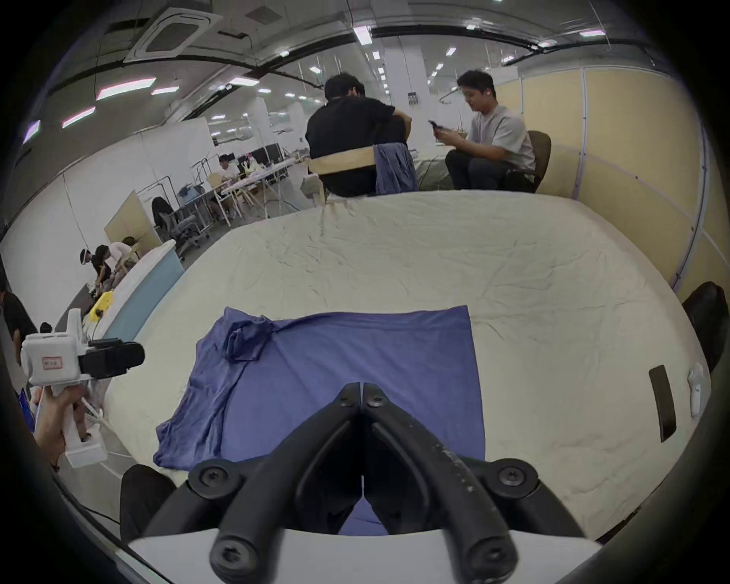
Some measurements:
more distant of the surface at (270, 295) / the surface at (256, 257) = The surface at (256, 257)
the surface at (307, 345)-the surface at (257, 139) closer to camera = The surface at (307, 345)
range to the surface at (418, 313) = 39 centimetres
